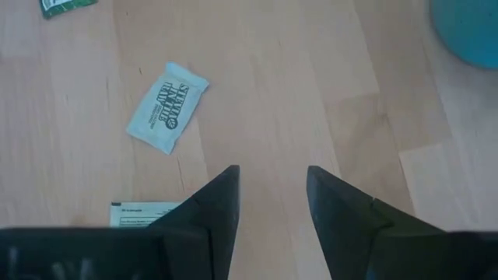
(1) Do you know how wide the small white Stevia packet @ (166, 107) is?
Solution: approximately 3.4 cm
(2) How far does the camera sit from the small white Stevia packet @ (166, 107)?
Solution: approximately 17.5 cm
